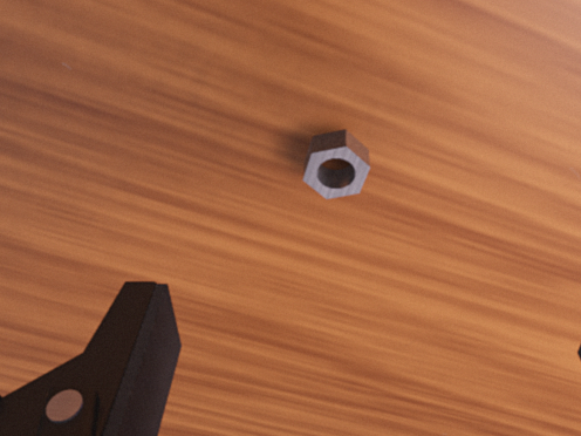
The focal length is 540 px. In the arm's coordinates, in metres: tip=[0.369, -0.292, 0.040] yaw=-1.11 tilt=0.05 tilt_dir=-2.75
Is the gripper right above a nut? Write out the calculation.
Nut: at (341, 177)
Spot straight below the gripper: (364, 134)
Error right in the picture ~ -0.006 m
Error up in the picture ~ -0.012 m
Picture right, in the arm's axes = (cos(yaw), sin(yaw)) = (cos(-1.11), sin(-1.11)) = (0.445, -0.896)
Picture up, in the arm's axes = (-sin(yaw), cos(yaw)) = (0.896, 0.445)
Move = error right * picture right + error up * picture up = -0.006 * (0.445, -0.896) + (-0.012) * (0.896, 0.445) = (-0.013, 0.000) m
New position = tip + move = (0.369, -0.292) + (-0.013, 0.000) = (0.356, -0.292) m
Length of the move = sqrt((-0.013)**2 + 0.000**2) = 0.013 m
Lined up (within 0.02 m)? 0.013 < 0.02, so yes
